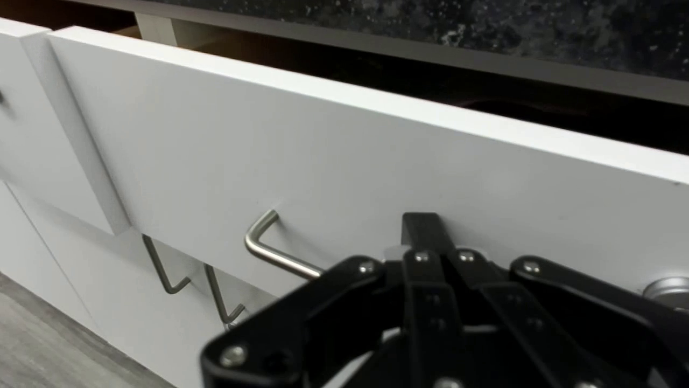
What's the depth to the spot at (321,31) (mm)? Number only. 238
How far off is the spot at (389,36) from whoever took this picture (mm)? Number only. 217
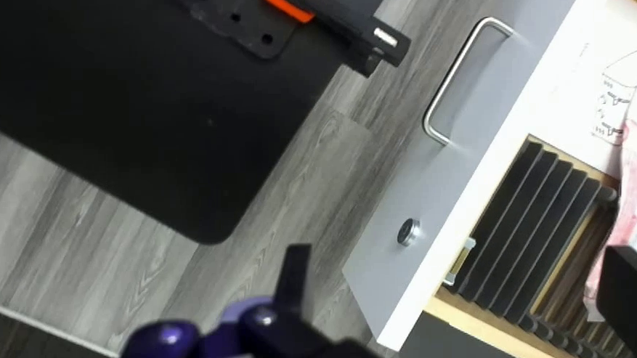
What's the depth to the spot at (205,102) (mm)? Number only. 406
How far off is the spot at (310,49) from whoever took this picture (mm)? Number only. 408
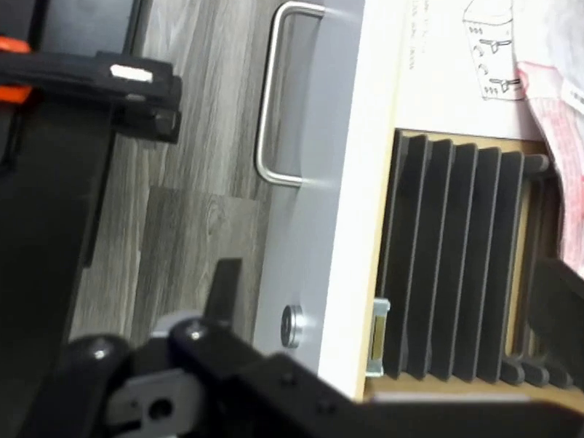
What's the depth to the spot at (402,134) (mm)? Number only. 360
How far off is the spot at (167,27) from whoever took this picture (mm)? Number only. 1063
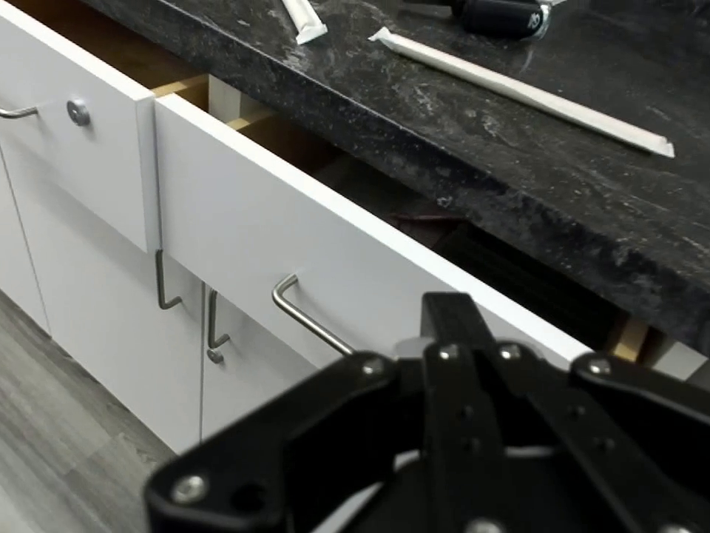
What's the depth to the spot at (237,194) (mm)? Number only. 411
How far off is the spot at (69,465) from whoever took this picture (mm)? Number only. 1047
